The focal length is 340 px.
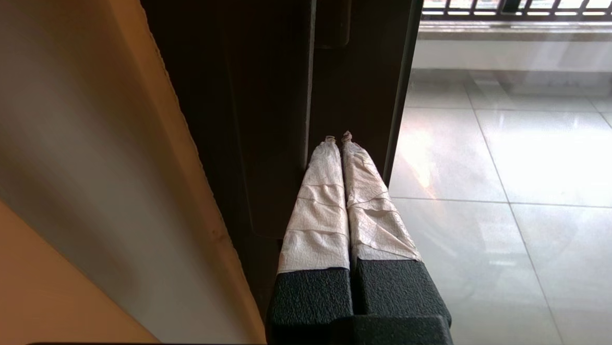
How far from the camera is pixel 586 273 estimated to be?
1.184 m

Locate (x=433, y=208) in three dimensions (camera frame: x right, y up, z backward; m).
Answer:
(0.549, -0.153, -1.453)

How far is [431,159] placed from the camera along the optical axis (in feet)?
5.460

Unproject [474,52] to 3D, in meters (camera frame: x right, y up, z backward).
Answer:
(0.978, 0.699, -1.944)

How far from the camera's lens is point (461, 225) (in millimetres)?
1378

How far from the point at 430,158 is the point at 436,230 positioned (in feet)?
1.437

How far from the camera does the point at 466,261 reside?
125.8 centimetres

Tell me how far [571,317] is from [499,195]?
0.531 m

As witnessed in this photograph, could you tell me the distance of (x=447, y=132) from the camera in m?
1.794

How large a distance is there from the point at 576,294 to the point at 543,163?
66.0cm

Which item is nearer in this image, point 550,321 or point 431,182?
point 550,321

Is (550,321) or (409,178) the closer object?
(550,321)

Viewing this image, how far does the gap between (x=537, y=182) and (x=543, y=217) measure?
204 millimetres

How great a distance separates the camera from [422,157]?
168.3 cm

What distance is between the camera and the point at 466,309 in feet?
3.716

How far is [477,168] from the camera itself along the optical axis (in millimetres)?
1593
